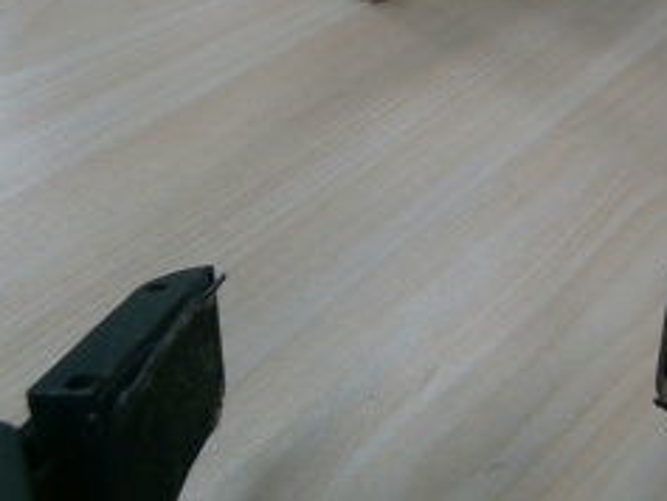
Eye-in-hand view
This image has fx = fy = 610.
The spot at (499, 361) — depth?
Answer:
That's 13 cm.
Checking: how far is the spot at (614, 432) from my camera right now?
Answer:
Maybe 12 cm.
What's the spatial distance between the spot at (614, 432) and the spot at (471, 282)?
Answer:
roughly 5 cm
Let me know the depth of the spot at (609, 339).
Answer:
Approximately 13 cm.
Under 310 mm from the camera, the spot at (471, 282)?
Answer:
Yes
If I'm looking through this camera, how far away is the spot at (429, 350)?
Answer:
About 13 cm from the camera.
